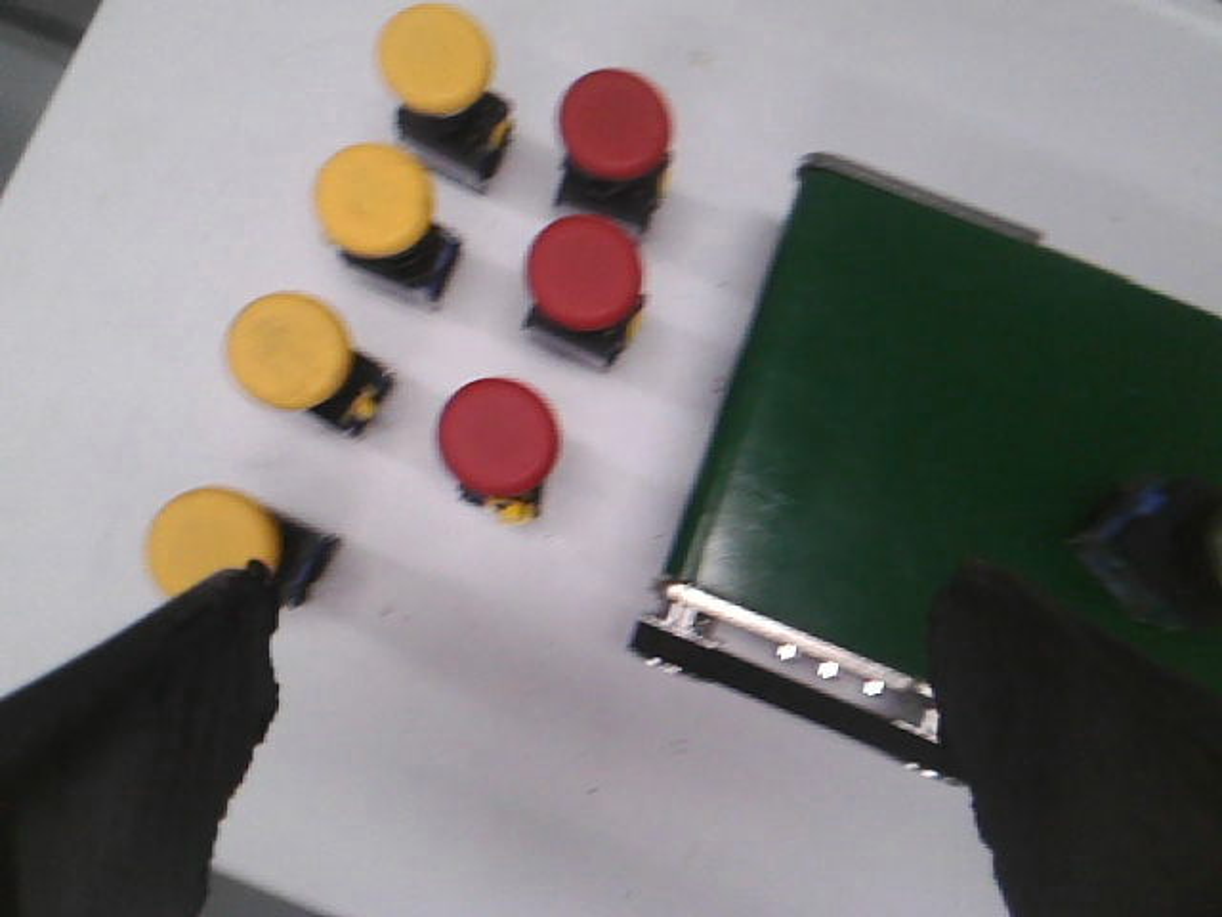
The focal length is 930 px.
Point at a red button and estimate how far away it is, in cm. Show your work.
Pixel: (613, 115)
Edge pixels: (615, 69), (615, 180)
Apparent span = 180 - 69 = 111 px
True span ≈ 3.7 cm
Depth = focal length × true span / apparent span = 930 × 3.7 / 111 = 31.0 cm
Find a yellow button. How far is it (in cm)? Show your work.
Pixel: (210, 530)
Edge pixels: (147, 552), (274, 519)
Apparent span = √((274 - 147)² + (552 - 519)²) = 131 px
True span ≈ 3.7 cm
Depth = focal length × true span / apparent span = 930 × 3.7 / 131 = 26.3 cm
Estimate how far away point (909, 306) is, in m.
0.304
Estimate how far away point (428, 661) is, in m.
0.347
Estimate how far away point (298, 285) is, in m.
0.367
